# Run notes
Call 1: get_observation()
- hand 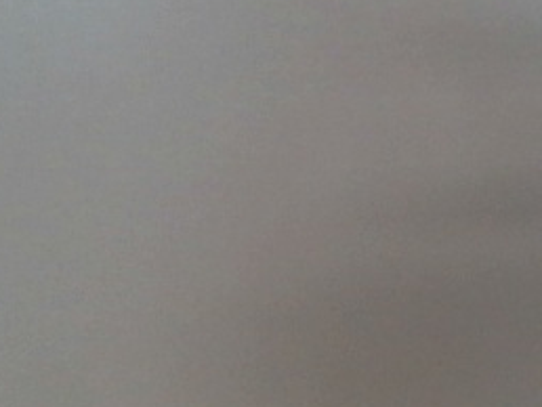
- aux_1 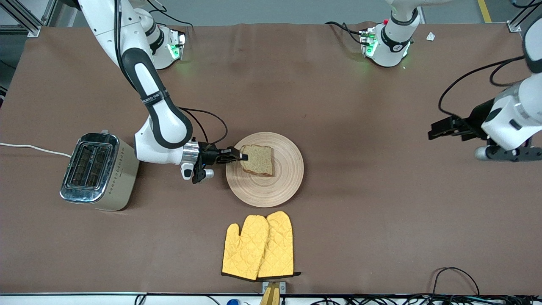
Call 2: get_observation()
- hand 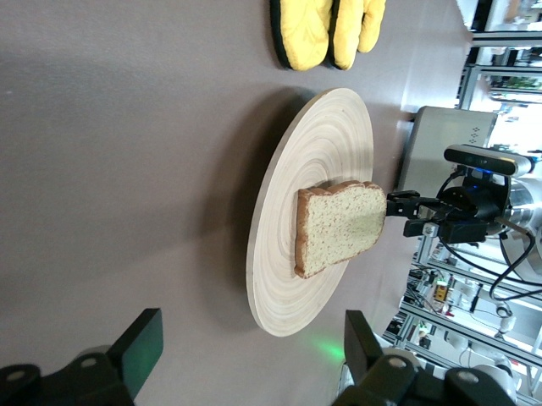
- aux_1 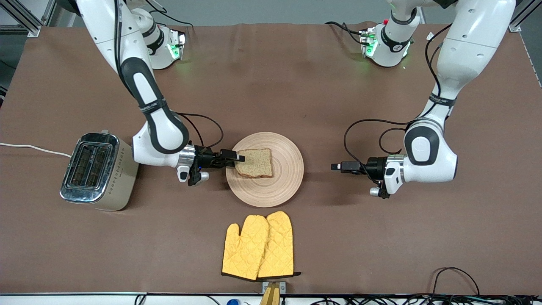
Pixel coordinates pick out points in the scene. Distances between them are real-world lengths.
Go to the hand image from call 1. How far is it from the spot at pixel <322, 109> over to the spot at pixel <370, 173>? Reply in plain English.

Approximately 5.3 centimeters.

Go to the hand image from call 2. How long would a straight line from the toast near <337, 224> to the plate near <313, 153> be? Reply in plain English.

Looks like 11.1 centimeters.

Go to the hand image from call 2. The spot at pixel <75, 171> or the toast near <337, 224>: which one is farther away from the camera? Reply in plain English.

The toast near <337, 224> is further away.

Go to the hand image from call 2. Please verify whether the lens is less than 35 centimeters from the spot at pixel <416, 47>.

No.

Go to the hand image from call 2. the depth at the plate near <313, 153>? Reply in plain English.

Estimated at 39.0 centimeters.

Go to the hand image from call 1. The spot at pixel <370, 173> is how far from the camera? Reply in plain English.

It's about 53.8 centimeters away.

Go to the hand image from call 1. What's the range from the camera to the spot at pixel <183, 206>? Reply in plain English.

Estimated at 54.7 centimeters.

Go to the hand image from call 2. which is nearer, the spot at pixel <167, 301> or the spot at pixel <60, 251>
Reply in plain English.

Going with the spot at pixel <60, 251>.

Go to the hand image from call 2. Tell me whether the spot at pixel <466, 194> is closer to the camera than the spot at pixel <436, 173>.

Yes.

